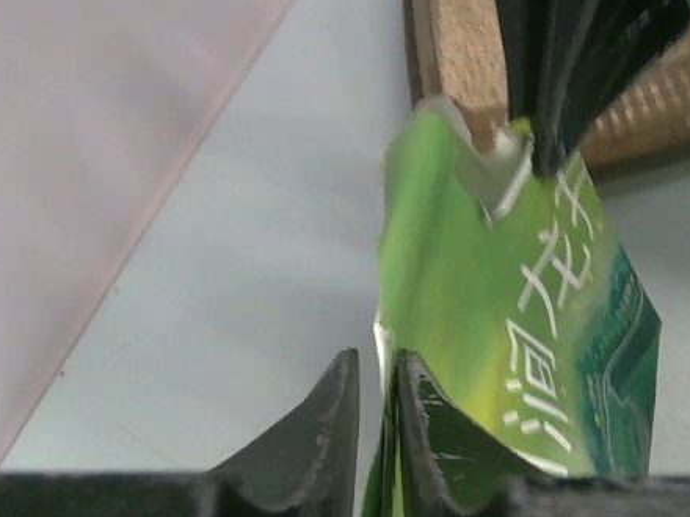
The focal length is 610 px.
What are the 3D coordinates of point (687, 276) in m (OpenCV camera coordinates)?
(0.237, 0.012, 0.407)

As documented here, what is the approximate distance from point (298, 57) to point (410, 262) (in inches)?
21.51

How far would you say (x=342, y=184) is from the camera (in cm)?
56.5

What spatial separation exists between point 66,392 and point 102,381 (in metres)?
0.04

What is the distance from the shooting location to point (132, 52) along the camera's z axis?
0.58 metres

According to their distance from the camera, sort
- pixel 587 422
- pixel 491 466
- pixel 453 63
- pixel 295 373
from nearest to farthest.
pixel 491 466, pixel 587 422, pixel 295 373, pixel 453 63

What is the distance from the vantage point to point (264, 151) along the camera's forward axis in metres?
0.62

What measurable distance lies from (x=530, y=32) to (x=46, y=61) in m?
0.44

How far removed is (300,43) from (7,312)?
396mm

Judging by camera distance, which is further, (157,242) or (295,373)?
(157,242)

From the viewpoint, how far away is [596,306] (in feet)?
0.89

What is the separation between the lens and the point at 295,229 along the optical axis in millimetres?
561

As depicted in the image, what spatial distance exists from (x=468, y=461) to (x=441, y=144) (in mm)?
120

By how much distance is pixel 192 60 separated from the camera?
0.64 meters

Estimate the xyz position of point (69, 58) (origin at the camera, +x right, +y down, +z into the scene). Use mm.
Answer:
(-234, -170, 540)

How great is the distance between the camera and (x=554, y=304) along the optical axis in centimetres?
24.6

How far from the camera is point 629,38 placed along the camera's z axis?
8.70 inches

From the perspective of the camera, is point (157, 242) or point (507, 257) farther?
point (157, 242)

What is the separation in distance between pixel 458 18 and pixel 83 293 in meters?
0.45

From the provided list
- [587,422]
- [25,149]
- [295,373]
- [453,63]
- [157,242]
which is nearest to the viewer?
[587,422]

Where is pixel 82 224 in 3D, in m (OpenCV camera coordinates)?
(-0.244, -0.031, 0.586)

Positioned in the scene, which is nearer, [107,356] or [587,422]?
[587,422]

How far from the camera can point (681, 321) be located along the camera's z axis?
0.40 m
